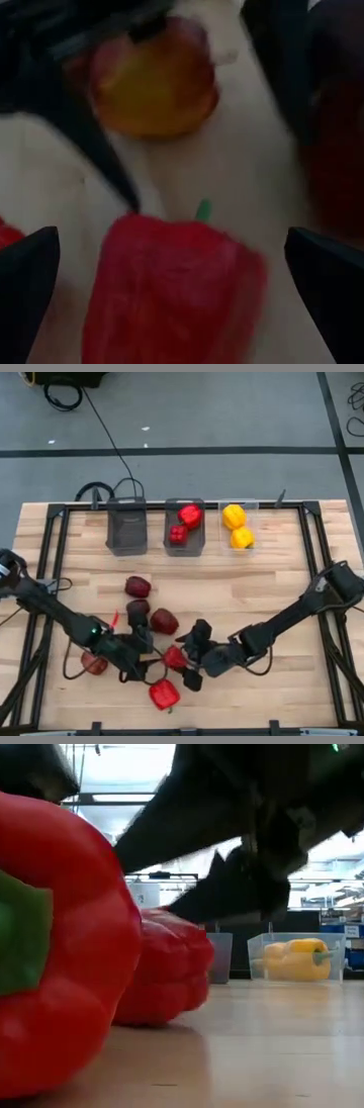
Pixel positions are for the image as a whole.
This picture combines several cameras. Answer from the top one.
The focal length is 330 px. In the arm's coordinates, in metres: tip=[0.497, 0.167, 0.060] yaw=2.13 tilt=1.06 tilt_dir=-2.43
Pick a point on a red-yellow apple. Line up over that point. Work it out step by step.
Red-yellow apple: at (153, 87)
Spot straight below the gripper: (185, 260)
Offset right in the picture: about -0.010 m
Offset up in the picture: about 0.110 m
Picture right, in the arm's axes = (cos(yaw), sin(yaw)) = (cos(2.13), sin(2.13)) = (-0.531, 0.848)
Picture up, in the arm's axes = (-sin(yaw), cos(yaw)) = (-0.848, -0.531)
Move = offset right * picture right + offset up * picture up = -0.010 * (-0.531, 0.848) + 0.110 * (-0.848, -0.531) = (-0.088, -0.067) m
New position = tip + move = (0.497, 0.167) + (-0.088, -0.067) = (0.409, 0.100) m
Distance to move = sqrt((-0.088)^2 + (-0.067)^2) = 0.111 m
Lined up before the move (within 0.02 m)? 0.111 >= 0.02, so no
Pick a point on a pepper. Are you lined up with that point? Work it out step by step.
Pepper: at (173, 293)
Spot straight below the gripper: (185, 260)
Offset right in the picture: about -0.005 m
Offset up in the picture: about -0.011 m
Picture right, in the arm's axes = (cos(yaw), sin(yaw)) = (cos(2.13), sin(2.13)) = (-0.531, 0.848)
Picture up, in the arm's axes = (-sin(yaw), cos(yaw)) = (-0.848, -0.531)
Move = offset right * picture right + offset up * picture up = -0.005 * (-0.531, 0.848) + (-0.011) * (-0.848, -0.531) = (0.012, 0.002) m
New position = tip + move = (0.497, 0.167) + (0.012, 0.002) = (0.509, 0.169) m
Distance to move = sqrt(0.012^2 + 0.002^2) = 0.012 m
Lined up (within 0.02 m)? 0.012 < 0.02, so yes
